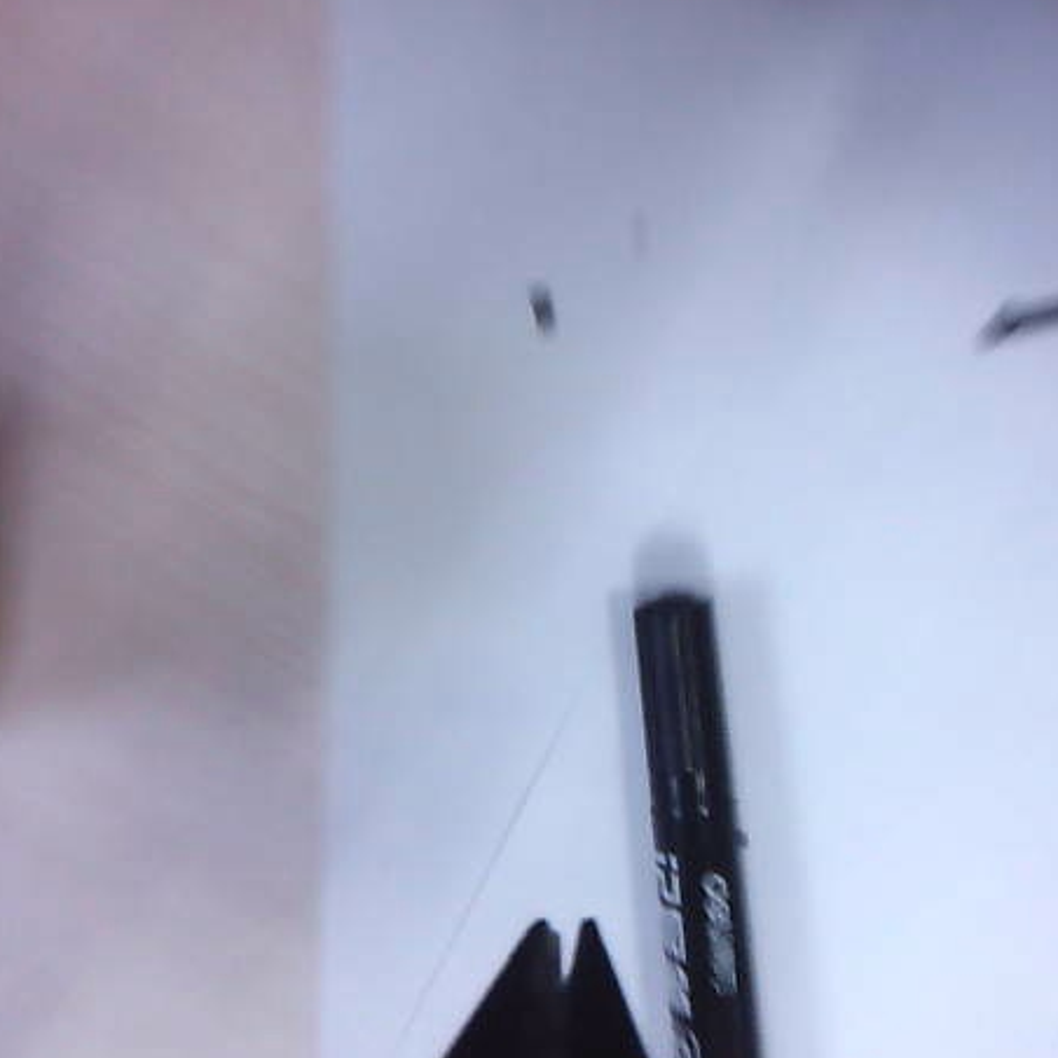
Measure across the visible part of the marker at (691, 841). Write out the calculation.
Real size ≈ 1.6 cm
Edge pixels: (655, 845), (739, 836)
Size in the image = √((739 − 655)² + (845 − 836)²) = 84 px
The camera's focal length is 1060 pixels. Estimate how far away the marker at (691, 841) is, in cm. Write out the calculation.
Depth = focal length × real size ÷ size in the image = 1060 × 1.6 ÷ 84 = 20.2 cm
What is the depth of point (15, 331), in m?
0.20
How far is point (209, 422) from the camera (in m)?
0.20
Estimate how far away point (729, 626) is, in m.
0.20
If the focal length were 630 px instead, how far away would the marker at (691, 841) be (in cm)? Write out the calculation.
Depth = focal length × real size ÷ size in the image = 630 × 1.6 ÷ 84 = 12.0 cm
